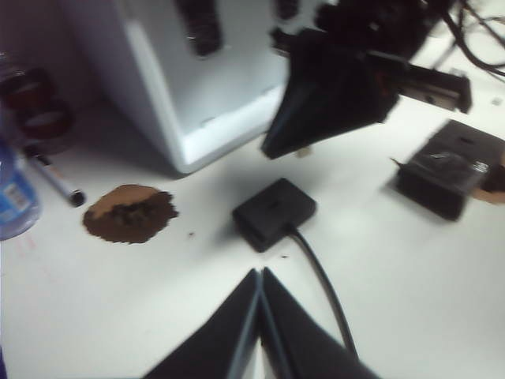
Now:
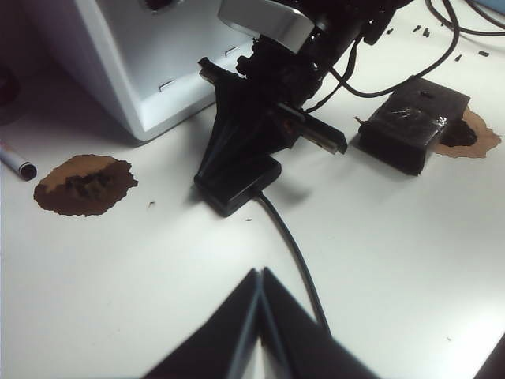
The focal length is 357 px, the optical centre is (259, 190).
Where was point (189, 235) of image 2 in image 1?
[225, 268]
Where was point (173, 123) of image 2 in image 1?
[213, 158]
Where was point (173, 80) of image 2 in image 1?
[215, 117]
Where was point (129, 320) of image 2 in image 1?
[165, 350]
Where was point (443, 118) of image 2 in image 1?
[481, 163]
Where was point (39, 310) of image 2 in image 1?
[80, 334]
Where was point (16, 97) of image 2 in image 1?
[71, 128]
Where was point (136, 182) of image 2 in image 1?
[177, 213]
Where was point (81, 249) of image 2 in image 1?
[123, 276]
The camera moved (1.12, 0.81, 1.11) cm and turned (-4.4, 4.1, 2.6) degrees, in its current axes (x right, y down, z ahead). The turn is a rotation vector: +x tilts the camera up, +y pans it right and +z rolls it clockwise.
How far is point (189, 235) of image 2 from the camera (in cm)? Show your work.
Same point in image 1: (225, 268)
Lens distortion: small
Without the rotation = (225, 268) rotated by (4.4, -4.1, -2.6) degrees = (203, 242)
Shift in x = 203 - 189 = 14 px
Pixels from centre = 203 - 259 = -56 px
Depth = (focal length * move right - pixels from centre * move ahead) / shift = (357 * 1.12 - (-56) * 1.11) / 14 = (399.84 - (-62.16)) / 14 = 462 / 14 = 33.0 cm
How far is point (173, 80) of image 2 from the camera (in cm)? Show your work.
Same point in image 1: (215, 117)
Lens distortion: small
Without the rotation = (215, 117) rotated by (4.4, -4.1, -2.6) degrees = (184, 90)
Shift in x = 184 - 173 = 11 px
Pixels from centre = 184 - 259 = -75 px
Depth = (focal length * move right - pixels from centre * move ahead) / shift = (357 * 1.12 - (-75) * 1.11) / 11 = (399.84 - (-83.25)) / 11 = 483.09 / 11 = 43.9 cm
